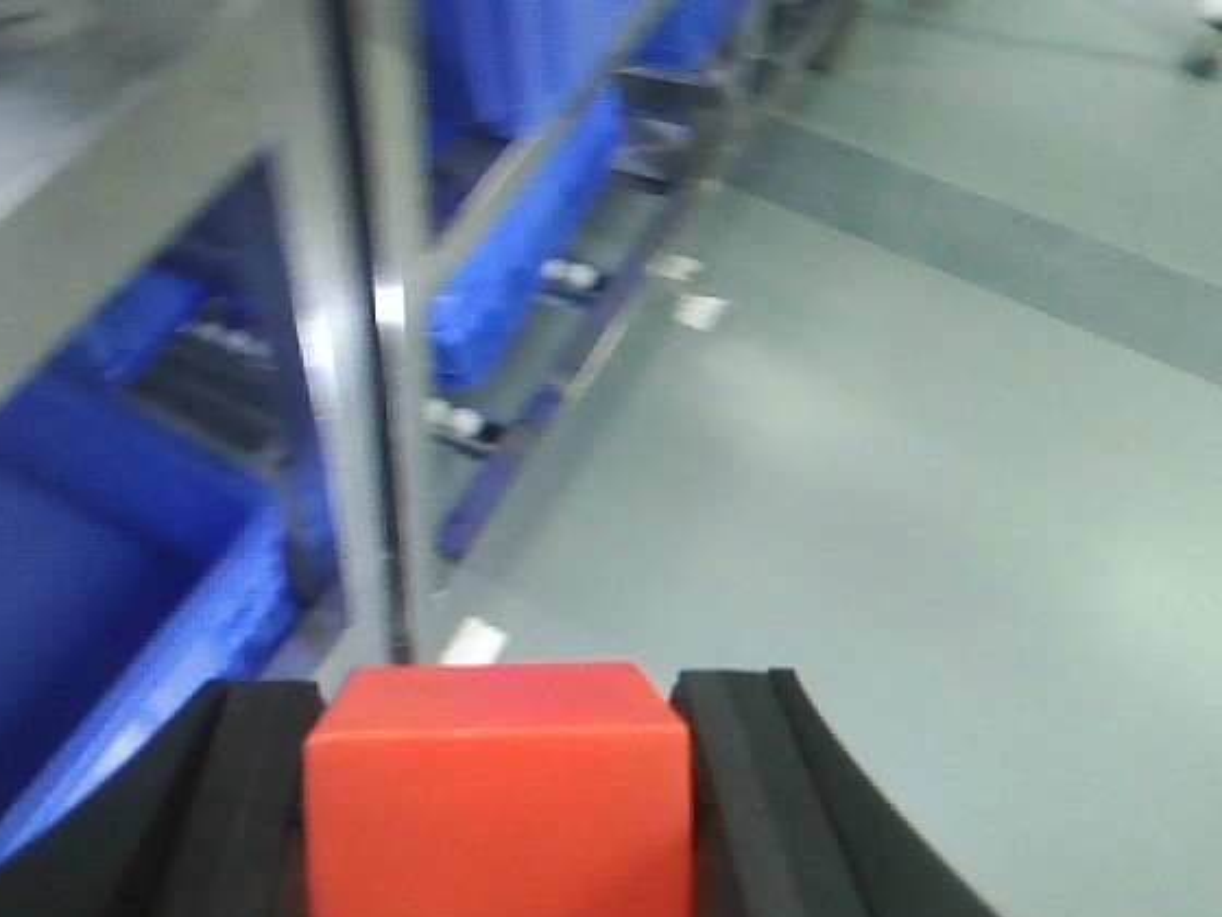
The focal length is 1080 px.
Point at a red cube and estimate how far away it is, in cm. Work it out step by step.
Location: (492, 854)
Endpoints: (307, 857), (693, 854)
Apparent size = sqrt((693 - 307)^2 + (857 - 854)^2) = 386 px
Physical size: about 3.5 cm
Distance = focal length * physical size / apparent size = 1080 * 3.5 / 386 = 9.8 cm
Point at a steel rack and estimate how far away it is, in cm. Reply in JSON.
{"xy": [361, 328], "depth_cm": 64.9}
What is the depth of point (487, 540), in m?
1.27
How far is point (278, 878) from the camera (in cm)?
8.8
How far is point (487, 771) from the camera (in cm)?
9.7
